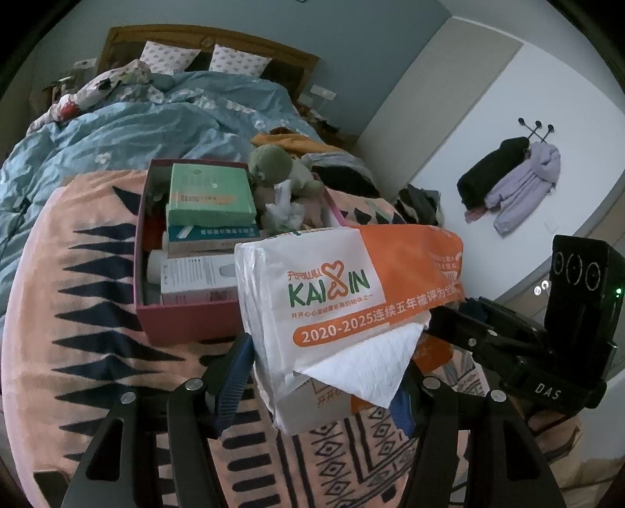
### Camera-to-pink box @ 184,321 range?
Around 200 mm.

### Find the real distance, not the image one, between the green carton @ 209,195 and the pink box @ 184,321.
It comes to 140 mm.

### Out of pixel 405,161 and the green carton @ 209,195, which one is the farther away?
Pixel 405,161 is the more distant one.

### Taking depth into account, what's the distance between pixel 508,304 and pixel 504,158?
Somewhere around 902 mm.

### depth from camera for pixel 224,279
Roughly 216 mm from the viewpoint.

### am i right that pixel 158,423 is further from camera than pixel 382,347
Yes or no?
no

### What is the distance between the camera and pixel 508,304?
Roughly 1126 mm from the viewpoint.

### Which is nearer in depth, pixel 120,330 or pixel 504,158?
Pixel 120,330 is nearer the lens.

